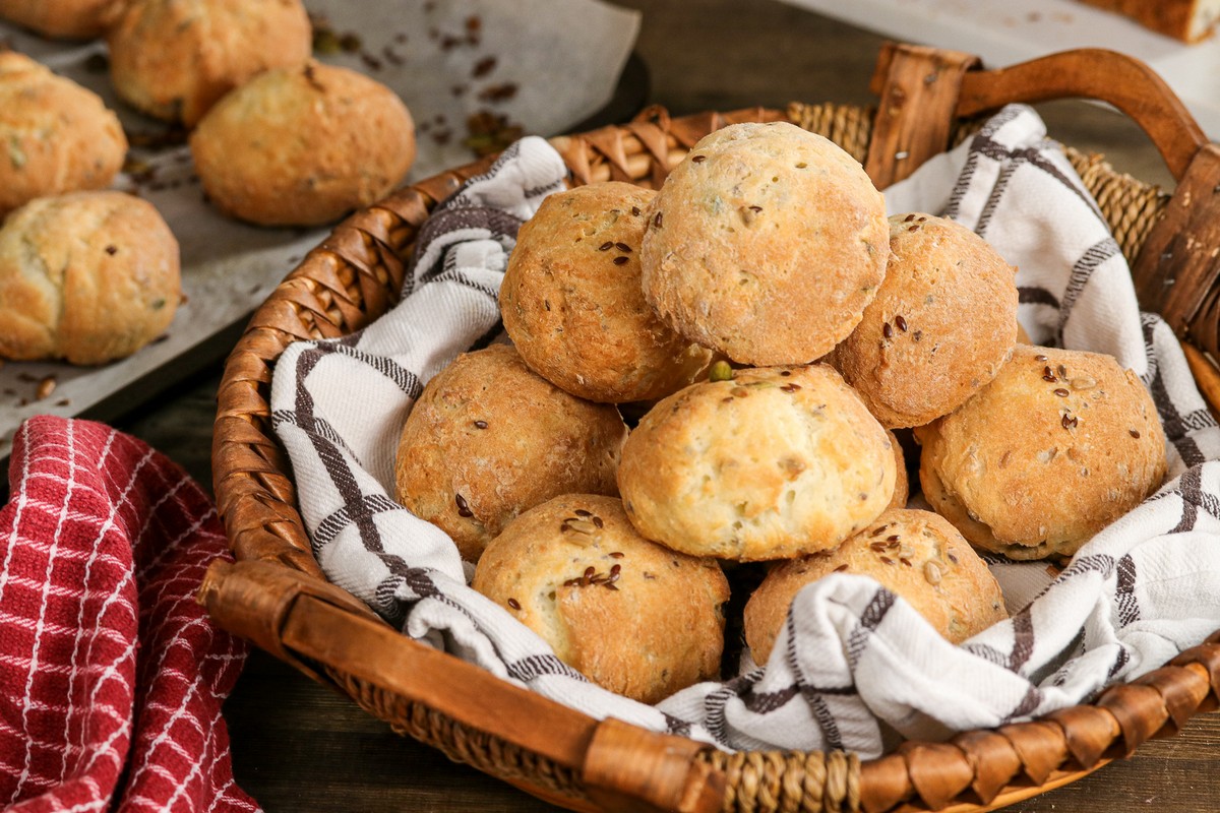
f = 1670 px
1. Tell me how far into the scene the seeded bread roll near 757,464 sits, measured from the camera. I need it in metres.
The camera is 0.414 meters from the seeded bread roll near 757,464.
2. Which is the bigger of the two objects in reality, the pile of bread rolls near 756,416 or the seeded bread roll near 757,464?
The pile of bread rolls is the bigger object.
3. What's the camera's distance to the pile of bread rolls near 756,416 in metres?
That's 0.418 meters.
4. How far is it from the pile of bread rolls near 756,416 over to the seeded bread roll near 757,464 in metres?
I'd say 0.013 meters.
